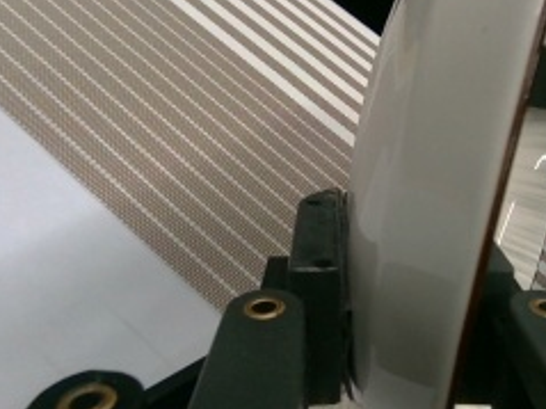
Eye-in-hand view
Please report the distance between the lens and pixel <398, 382>. Tell me briefly.
Around 0.075 metres.

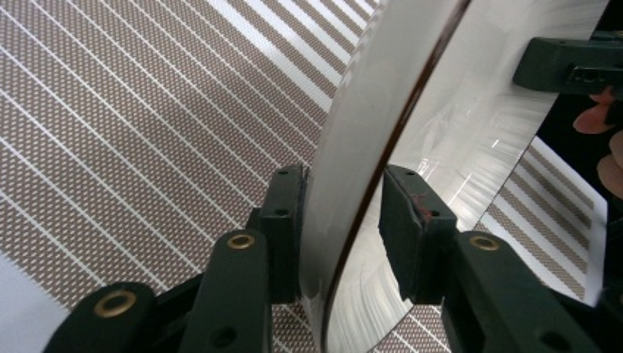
Please report the distance between the lens and pixel <50, 222>. Tell me briefly.
Around 0.118 metres.

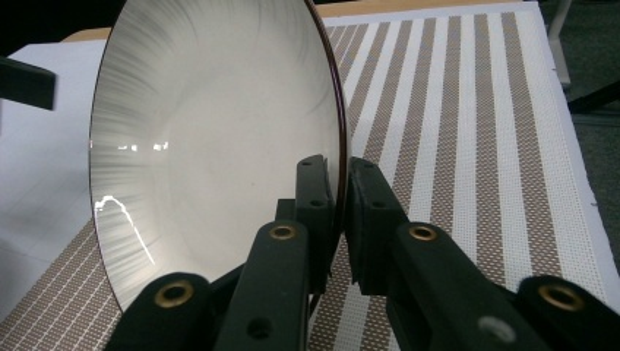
Please report the distance between the lens and pixel <154, 183>. Tell me briefly.
Around 0.185 metres.

